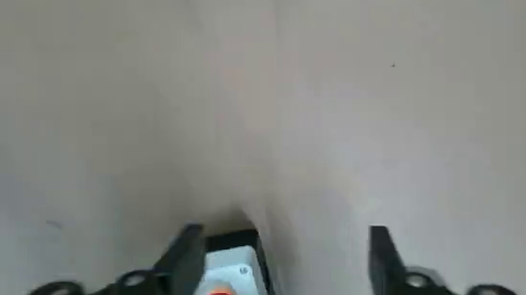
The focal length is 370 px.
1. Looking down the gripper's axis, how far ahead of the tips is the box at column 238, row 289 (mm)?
174
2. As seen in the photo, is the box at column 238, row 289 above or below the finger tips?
below
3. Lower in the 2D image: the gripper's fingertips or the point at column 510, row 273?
the point at column 510, row 273
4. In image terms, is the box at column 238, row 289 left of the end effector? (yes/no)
yes
